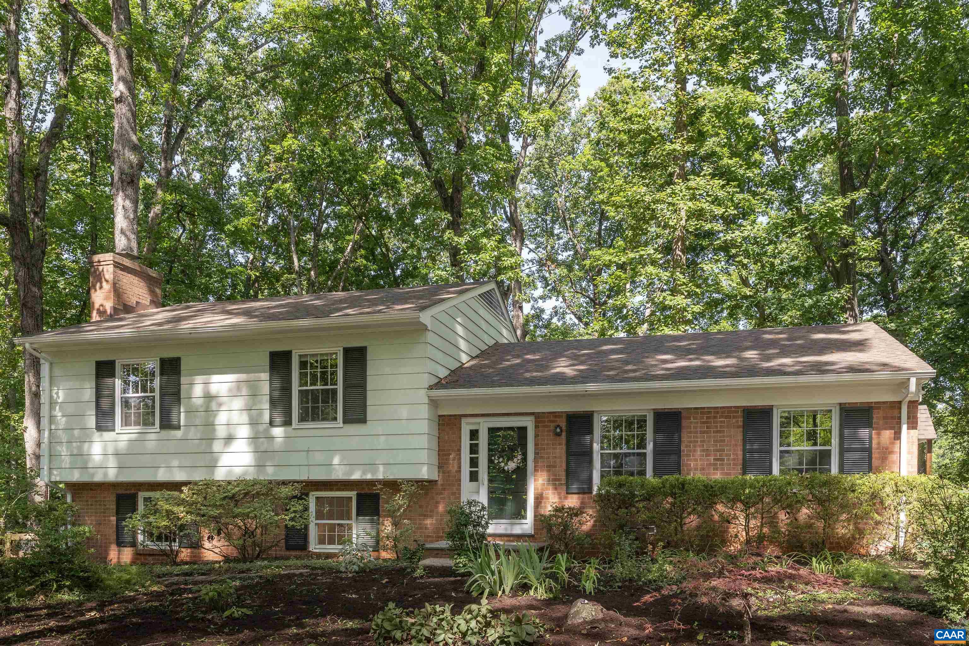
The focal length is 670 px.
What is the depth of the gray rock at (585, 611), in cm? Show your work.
Edges: (565, 619), (604, 609)
Actual size ~ 35.8 cm
Size in pixels = sqrt((604 - 565)**2 + (619 - 609)**2) = 40 px
Distance = focal length * actual size / size in pixels = 670 * 35.8 / 40 = 599.6 cm
